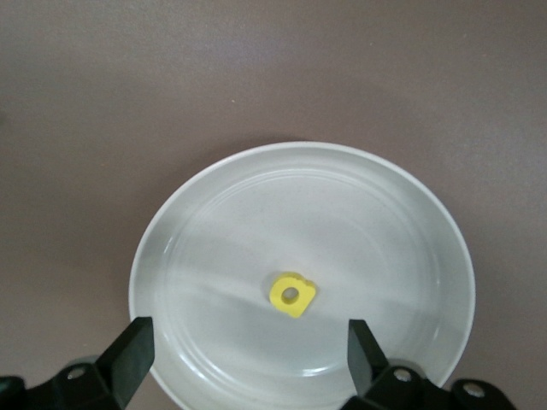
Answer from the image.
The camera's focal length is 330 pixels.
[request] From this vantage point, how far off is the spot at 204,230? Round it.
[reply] 20 centimeters
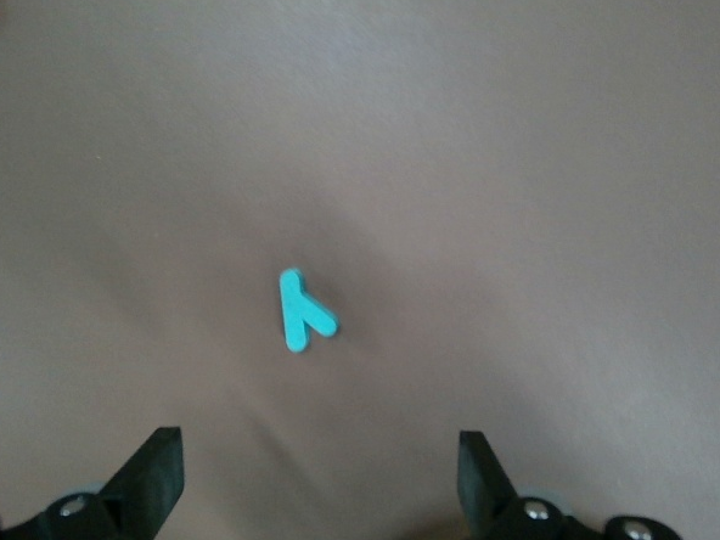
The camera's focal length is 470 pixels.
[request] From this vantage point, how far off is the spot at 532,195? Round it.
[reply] 20 centimeters
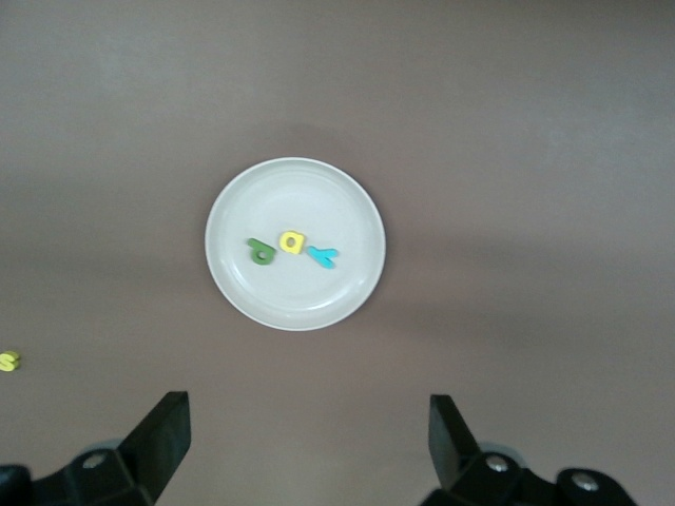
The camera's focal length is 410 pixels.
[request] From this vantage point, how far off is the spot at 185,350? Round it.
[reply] 51 centimeters
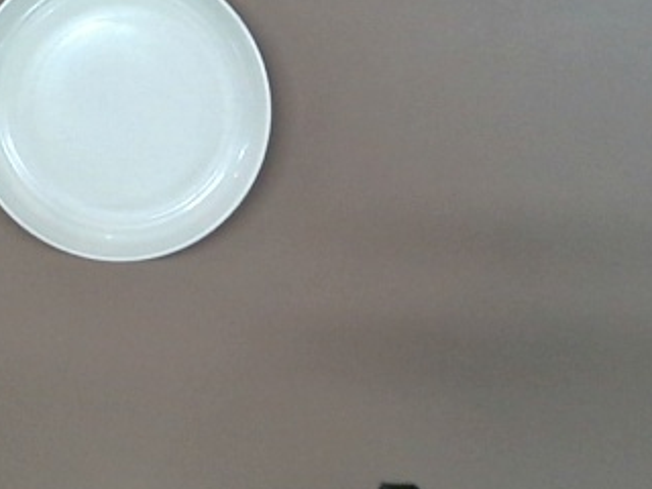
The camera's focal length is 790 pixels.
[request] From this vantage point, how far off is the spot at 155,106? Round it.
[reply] 51 centimeters
